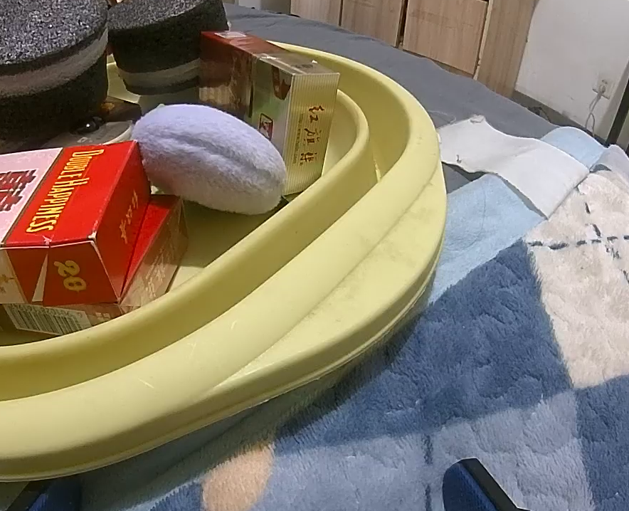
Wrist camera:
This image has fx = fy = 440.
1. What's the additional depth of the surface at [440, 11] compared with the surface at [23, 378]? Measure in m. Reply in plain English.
The depth gap between the surface at [23, 378] and the farther surface at [440, 11] is 1.319 m.
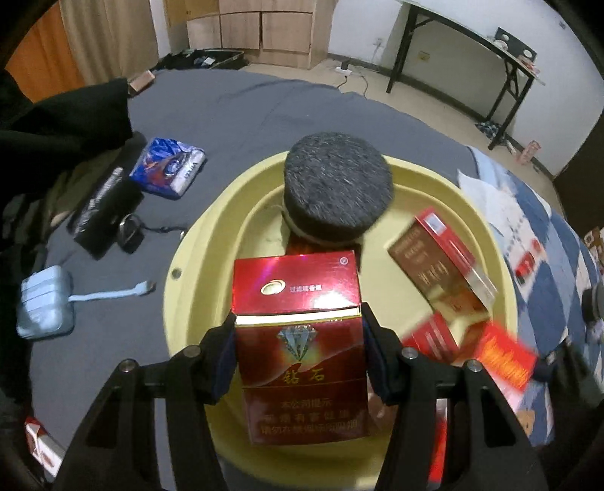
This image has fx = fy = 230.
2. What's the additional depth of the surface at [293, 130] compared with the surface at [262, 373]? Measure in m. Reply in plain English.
The depth gap between the surface at [262, 373] and the farther surface at [293, 130] is 0.129 m.
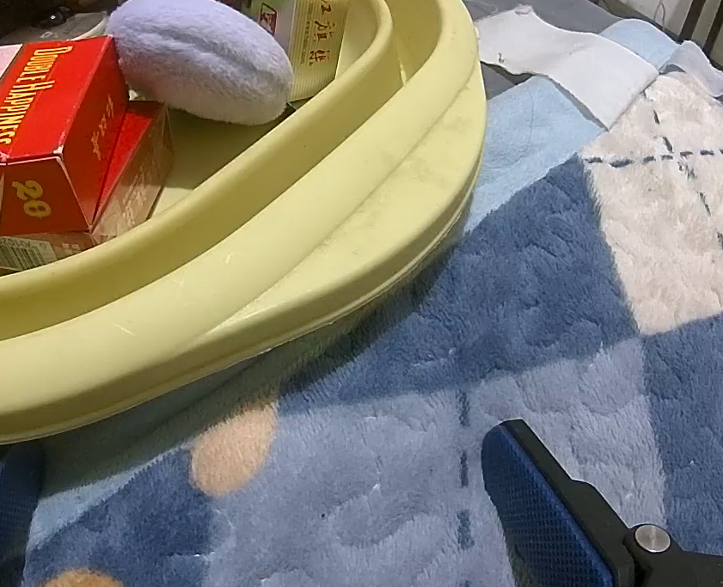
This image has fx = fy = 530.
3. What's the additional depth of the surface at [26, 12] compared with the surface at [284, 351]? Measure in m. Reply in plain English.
The depth gap between the surface at [284, 351] and the farther surface at [26, 12] is 0.021 m.
